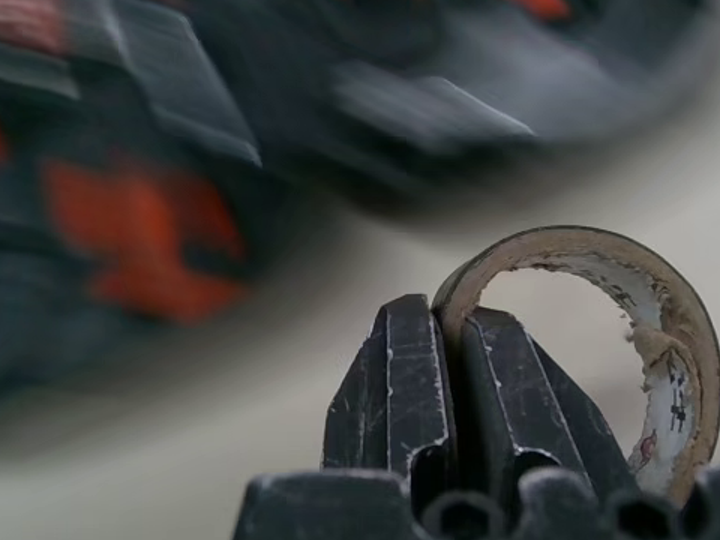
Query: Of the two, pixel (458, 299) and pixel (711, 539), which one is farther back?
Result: pixel (458, 299)
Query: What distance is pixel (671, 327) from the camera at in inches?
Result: 4.0 inches
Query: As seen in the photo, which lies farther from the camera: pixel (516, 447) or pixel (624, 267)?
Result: pixel (624, 267)
